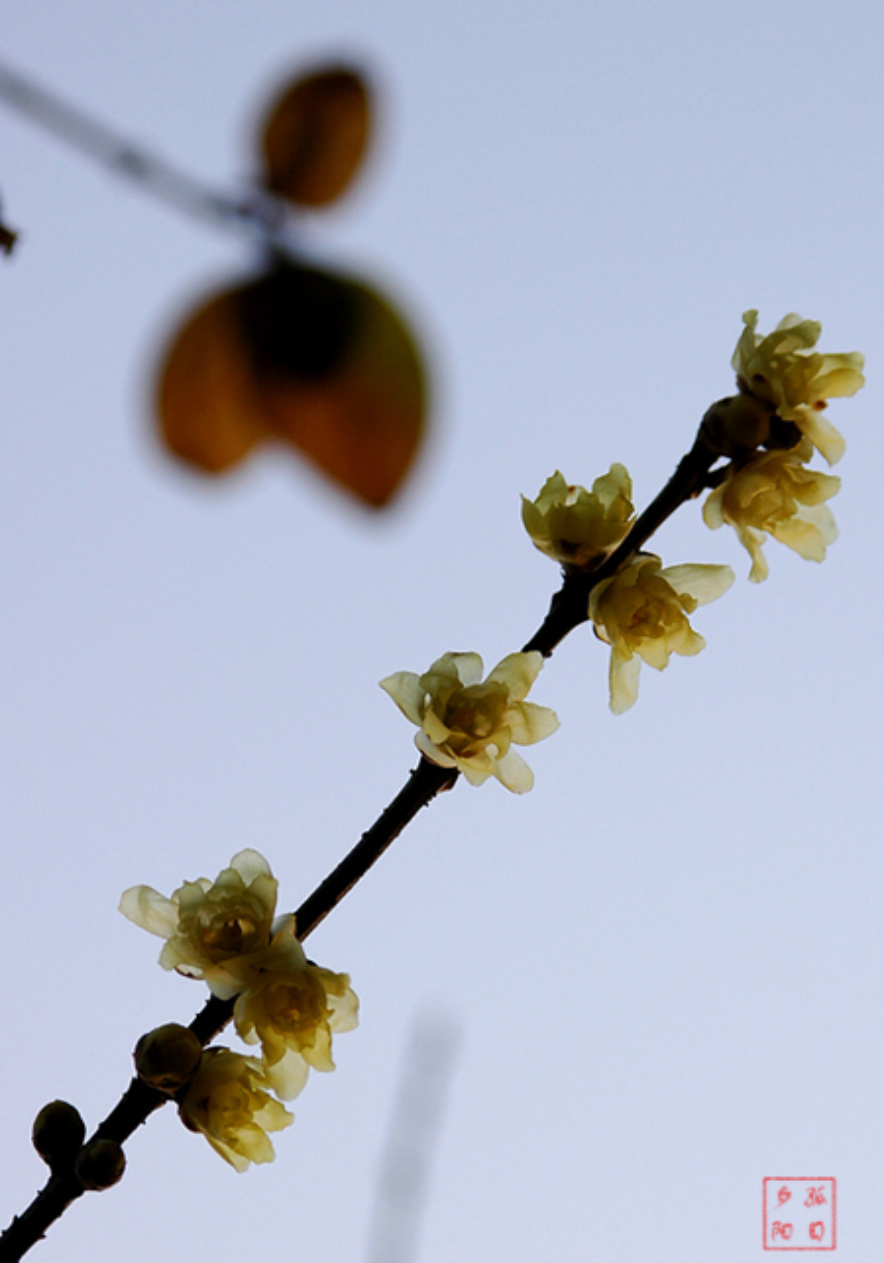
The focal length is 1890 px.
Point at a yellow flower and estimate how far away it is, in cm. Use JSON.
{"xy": [476, 715], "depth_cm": 27.7}
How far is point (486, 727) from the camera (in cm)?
27.6
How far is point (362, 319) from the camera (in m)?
0.152
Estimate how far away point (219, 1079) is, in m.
0.273
